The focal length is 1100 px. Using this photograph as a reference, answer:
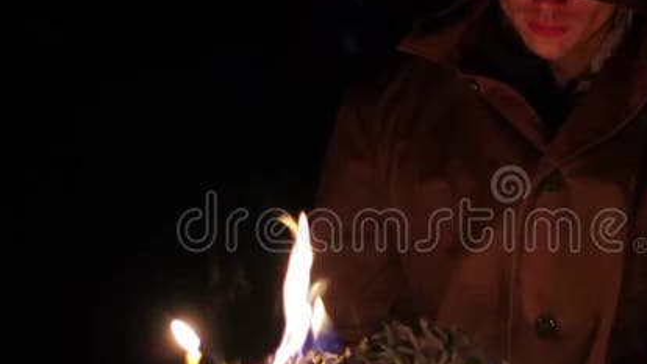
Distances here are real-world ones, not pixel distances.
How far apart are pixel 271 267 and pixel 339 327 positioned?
1.48 meters

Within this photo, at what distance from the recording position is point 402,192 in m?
3.59

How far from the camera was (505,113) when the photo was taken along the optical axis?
3.40 m

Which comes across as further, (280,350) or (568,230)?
(568,230)

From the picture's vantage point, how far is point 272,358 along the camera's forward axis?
2.65m

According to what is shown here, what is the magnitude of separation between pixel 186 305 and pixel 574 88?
2279mm

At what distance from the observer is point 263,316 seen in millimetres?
5018

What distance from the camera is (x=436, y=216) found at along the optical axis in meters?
3.55

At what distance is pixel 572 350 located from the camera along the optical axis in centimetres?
336

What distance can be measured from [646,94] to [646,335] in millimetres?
767

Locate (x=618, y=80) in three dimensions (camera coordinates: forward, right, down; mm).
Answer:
(3333, 904, -313)

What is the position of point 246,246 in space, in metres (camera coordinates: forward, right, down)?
(5.03, -0.35, 0.29)

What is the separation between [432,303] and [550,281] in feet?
1.49

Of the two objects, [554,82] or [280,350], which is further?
[554,82]

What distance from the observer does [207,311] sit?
16.5 feet

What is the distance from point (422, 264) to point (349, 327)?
1.06ft

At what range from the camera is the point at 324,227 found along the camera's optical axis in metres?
3.68

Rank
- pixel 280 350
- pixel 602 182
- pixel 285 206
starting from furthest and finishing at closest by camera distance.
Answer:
pixel 285 206 > pixel 602 182 > pixel 280 350

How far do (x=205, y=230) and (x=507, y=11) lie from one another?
2.10 m

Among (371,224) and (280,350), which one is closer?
(280,350)

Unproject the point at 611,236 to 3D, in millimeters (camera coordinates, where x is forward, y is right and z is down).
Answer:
(3296, 877, 166)

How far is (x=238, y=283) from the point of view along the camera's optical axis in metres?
5.04

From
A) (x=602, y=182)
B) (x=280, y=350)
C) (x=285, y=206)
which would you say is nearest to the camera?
(x=280, y=350)
